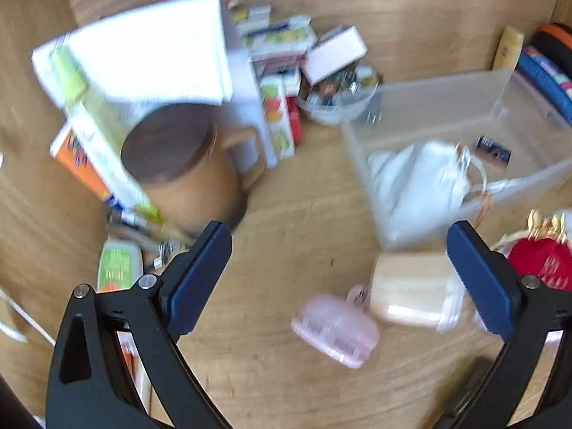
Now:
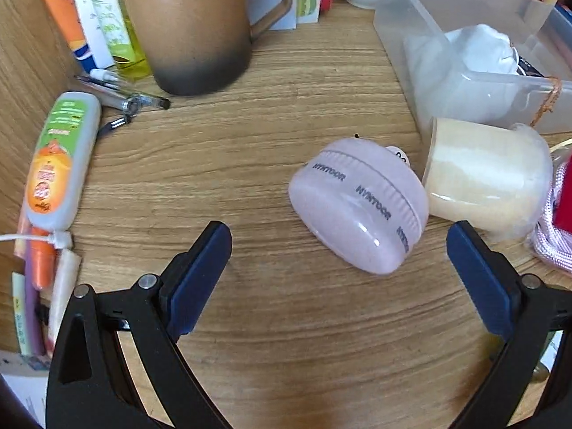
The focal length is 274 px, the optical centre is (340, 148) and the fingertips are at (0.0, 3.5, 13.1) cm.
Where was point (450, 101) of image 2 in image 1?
[401, 226]
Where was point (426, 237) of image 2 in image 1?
[388, 328]
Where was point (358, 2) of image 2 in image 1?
[327, 124]
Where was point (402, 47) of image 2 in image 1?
[365, 171]
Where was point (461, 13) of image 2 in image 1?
[419, 116]
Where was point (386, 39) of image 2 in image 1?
[353, 161]
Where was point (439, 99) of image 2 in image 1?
[392, 224]
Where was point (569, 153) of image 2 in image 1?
[510, 247]
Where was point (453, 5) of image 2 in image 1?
[410, 112]
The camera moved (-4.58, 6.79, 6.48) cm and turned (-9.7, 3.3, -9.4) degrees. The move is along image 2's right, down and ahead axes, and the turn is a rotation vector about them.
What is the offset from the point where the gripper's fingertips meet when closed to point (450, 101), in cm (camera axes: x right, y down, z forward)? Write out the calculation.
In image 1: (401, 226)
Lens distortion: too large to triangulate
Depth ~ 14.9 cm
Right of the camera ~ 6.4 cm
Down from the camera ~ -2.7 cm
Offset = (right, down, depth) - fingertips = (6.4, -2.7, 14.9) - (0.0, 3.5, 13.1) = (6.4, -6.2, 1.8) cm
Between the fingers? no
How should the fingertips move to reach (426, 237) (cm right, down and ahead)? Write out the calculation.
In image 1: (388, 328)
Lens distortion: noticeable, but triangulation still works here
Corrected for the turn = (388, 328) rotated by (9.7, -3.3, 9.4) degrees = (345, 271)
Parallax in x = 345 - 426 = -81 px
Pixels from centre = 345 - 340 = 5 px
Depth = (focal length * move right - pixels from centre * move ahead) / parallax = (274 * (-4.58) - 5 * 6.48) / (-81) = (-1254.92 - 32.4) / (-81) = -1287.32 / (-81) = 15.9 cm
Right of the camera ~ 5.3 cm
Down from the camera ~ 5.5 cm
Offset = (right, down, depth) - fingertips = (5.3, 5.5, 15.9) - (0.0, 3.5, 13.1) = (5.3, 2.0, 2.8) cm
Between the fingers? no
